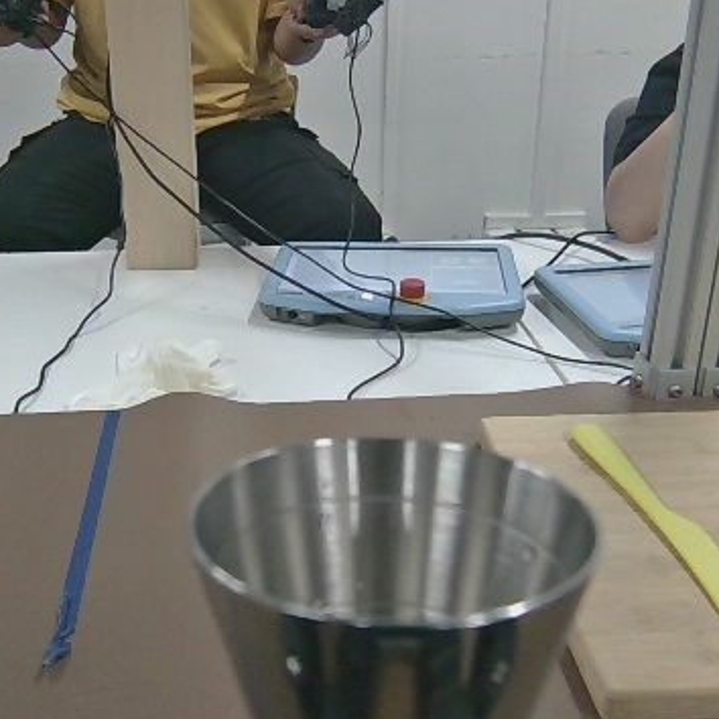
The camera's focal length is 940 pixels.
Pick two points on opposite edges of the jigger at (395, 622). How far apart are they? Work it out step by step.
True size ≈ 4.1 cm
Edge pixels: (218, 622), (569, 622)
Apparent size = 569 - 218 = 351 px
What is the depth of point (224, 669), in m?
0.416
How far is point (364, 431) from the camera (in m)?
0.615
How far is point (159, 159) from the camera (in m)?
1.192
